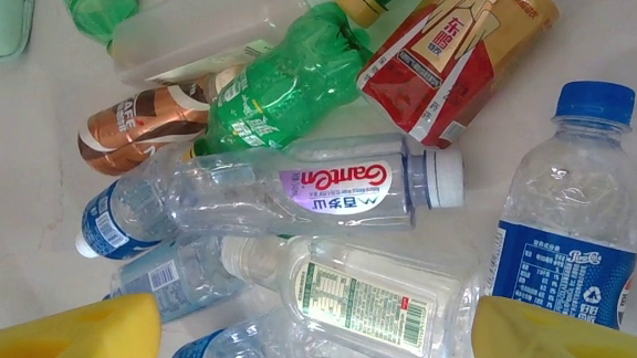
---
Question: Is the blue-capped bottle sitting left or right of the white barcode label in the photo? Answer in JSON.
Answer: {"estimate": "right"}

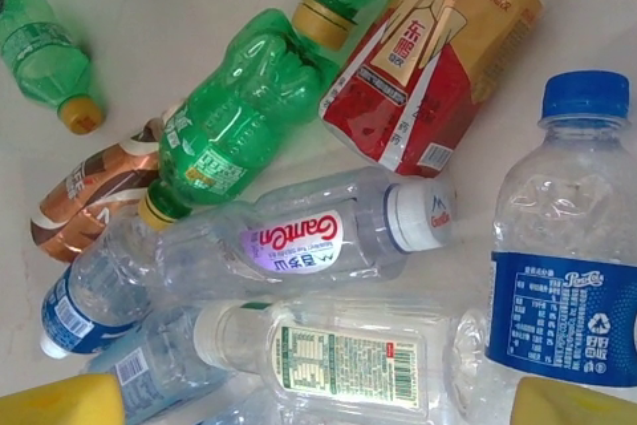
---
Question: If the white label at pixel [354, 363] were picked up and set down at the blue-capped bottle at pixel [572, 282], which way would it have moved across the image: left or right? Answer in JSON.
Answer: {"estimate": "right"}

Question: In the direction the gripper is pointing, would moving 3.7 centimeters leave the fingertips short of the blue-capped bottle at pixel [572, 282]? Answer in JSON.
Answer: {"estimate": true}

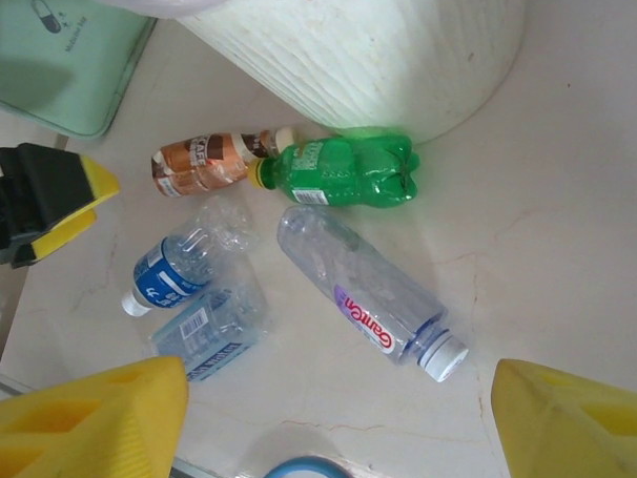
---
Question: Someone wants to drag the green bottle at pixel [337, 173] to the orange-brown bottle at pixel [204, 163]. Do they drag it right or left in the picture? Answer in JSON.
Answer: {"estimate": "left"}

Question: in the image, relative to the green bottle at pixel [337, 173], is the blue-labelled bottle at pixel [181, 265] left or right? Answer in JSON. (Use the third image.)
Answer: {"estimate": "left"}

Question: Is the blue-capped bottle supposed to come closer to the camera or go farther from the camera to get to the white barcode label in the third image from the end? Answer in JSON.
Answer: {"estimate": "farther"}

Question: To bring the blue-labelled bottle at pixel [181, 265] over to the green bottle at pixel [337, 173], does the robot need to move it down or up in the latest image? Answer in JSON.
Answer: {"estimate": "up"}

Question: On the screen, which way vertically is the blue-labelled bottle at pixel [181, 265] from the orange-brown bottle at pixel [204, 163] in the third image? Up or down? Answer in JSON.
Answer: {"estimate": "down"}

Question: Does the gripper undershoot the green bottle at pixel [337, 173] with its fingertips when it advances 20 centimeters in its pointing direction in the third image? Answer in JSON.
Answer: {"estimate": true}

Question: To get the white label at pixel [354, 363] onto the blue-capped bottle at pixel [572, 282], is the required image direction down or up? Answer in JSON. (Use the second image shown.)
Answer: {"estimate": "up"}

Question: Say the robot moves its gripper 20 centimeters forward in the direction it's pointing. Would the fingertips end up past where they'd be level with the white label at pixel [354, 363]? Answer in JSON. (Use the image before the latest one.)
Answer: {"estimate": true}

